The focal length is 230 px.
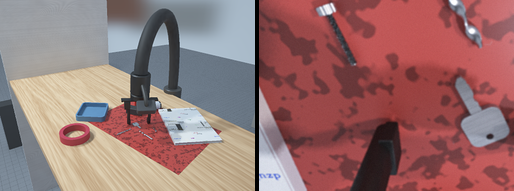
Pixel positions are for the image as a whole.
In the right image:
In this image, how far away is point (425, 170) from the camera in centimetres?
13.4

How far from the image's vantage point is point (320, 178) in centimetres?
15.2

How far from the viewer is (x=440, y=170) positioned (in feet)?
0.43

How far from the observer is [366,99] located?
118mm

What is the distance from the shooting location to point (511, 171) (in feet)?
0.40

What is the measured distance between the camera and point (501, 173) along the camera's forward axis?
0.408 ft

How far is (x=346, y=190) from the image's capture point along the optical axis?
153mm

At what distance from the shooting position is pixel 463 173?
0.13 meters
